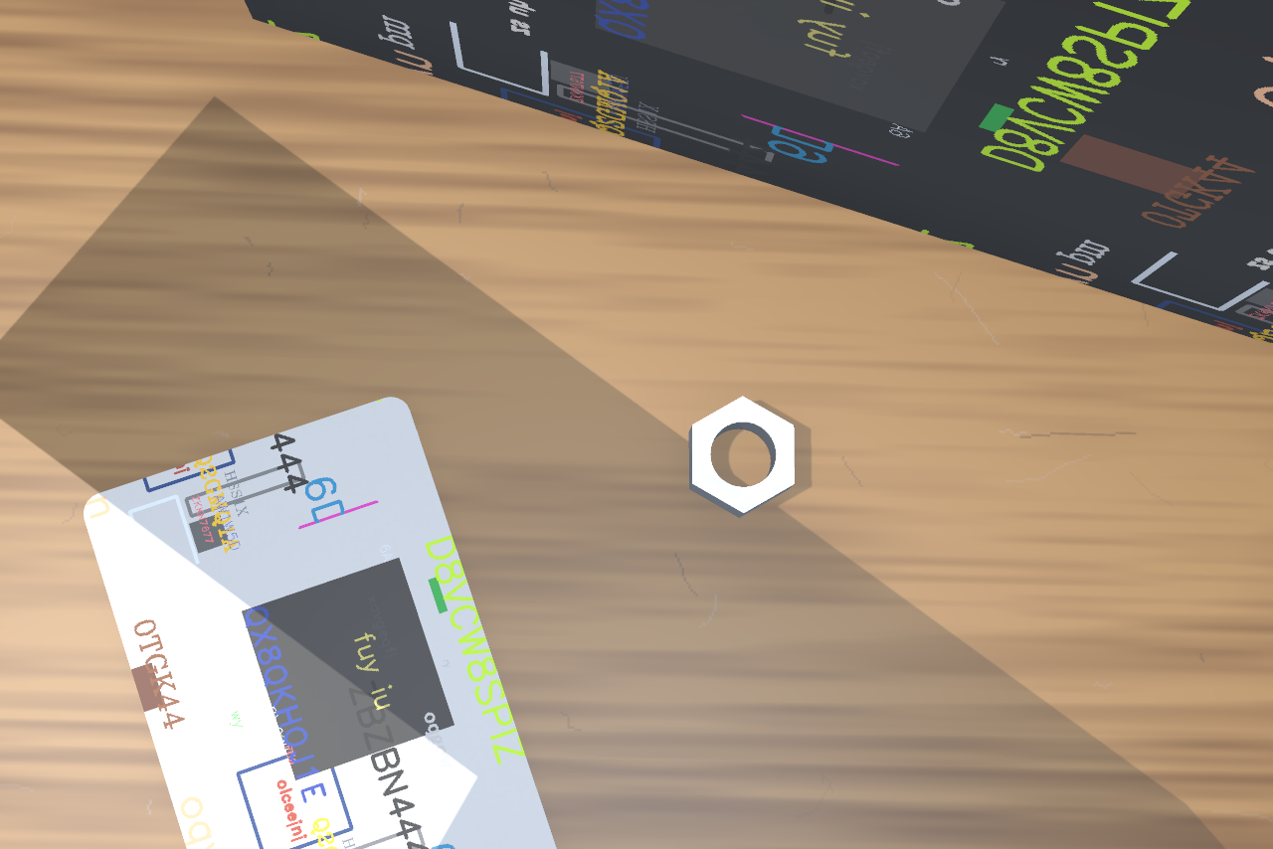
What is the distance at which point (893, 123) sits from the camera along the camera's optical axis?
27.2 cm

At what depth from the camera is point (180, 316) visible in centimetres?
31.4

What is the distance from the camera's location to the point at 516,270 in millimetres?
317

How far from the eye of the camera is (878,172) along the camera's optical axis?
29.6 cm

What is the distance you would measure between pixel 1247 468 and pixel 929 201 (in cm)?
7.0

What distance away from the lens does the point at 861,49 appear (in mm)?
249

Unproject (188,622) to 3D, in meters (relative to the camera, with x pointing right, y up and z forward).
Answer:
(-0.070, -0.031, 0.307)

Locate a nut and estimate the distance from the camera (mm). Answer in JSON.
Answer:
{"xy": [757, 424], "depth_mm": 306}

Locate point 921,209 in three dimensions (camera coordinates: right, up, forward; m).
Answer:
(0.045, 0.034, 0.307)

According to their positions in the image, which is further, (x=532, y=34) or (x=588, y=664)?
(x=588, y=664)

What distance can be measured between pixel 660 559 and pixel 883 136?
0.077m

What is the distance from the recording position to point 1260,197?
255 millimetres

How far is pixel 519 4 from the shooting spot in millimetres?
273

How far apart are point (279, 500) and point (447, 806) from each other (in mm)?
55

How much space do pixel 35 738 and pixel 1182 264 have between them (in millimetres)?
191

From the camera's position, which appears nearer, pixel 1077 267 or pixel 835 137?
pixel 835 137

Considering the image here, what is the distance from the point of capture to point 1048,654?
31.1 centimetres
